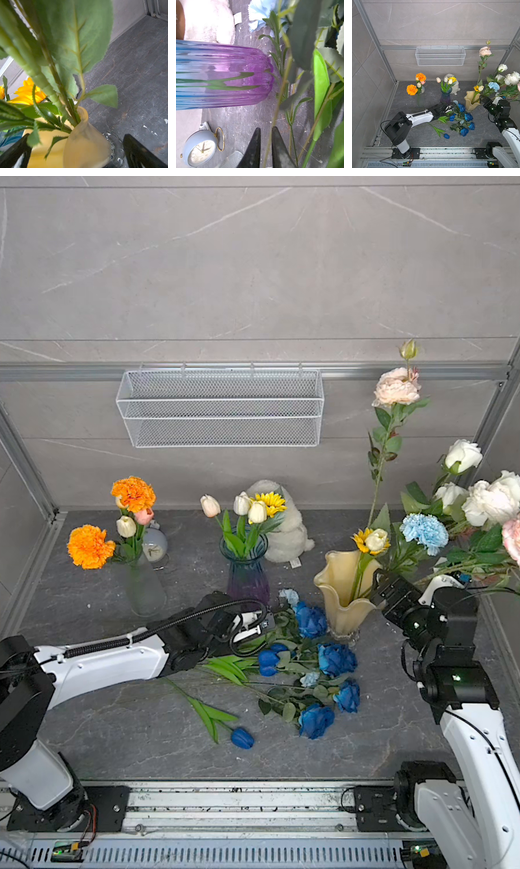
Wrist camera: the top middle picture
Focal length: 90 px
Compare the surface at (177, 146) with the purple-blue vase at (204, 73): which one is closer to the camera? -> the purple-blue vase at (204, 73)
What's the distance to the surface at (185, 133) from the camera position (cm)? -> 49.1 cm
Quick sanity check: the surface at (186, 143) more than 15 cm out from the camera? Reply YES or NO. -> YES
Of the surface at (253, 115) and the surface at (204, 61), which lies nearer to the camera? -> the surface at (204, 61)
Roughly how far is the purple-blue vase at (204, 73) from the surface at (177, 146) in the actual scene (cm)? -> 57.7 cm
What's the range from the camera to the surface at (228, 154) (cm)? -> 31.6 cm
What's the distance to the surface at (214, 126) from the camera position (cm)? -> 38.0 cm
